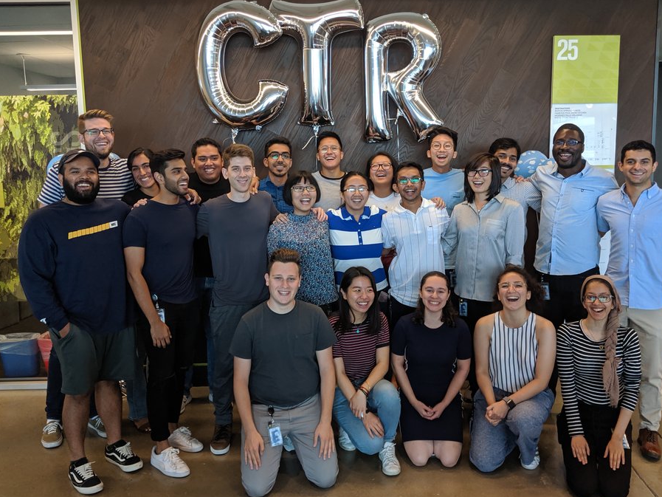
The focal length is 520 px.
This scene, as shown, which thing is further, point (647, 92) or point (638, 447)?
point (647, 92)

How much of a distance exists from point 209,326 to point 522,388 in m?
2.01

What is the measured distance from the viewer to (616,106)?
12.5 ft

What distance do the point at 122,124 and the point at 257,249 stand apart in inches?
73.5

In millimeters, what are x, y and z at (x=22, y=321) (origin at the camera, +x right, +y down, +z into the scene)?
(-2427, 574, 4145)

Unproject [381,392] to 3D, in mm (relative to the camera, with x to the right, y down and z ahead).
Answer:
(284, 800, 2893)

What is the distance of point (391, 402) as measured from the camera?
9.40 ft

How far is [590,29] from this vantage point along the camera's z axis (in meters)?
3.79

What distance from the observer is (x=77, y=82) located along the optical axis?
3.91m

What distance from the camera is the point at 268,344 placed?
2.67 meters

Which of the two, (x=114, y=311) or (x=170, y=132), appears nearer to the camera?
(x=114, y=311)

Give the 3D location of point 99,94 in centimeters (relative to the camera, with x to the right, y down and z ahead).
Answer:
(-175, -117, 393)

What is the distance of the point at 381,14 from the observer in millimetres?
3805

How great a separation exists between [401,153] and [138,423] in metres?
2.63

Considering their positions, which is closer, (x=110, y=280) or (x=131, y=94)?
(x=110, y=280)

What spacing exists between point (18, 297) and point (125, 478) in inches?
80.3

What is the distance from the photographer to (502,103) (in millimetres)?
3881

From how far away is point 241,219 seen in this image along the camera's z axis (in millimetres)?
2874

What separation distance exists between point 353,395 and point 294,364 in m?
0.40

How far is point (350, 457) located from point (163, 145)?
2636 mm

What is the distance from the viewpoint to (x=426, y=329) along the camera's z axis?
115 inches
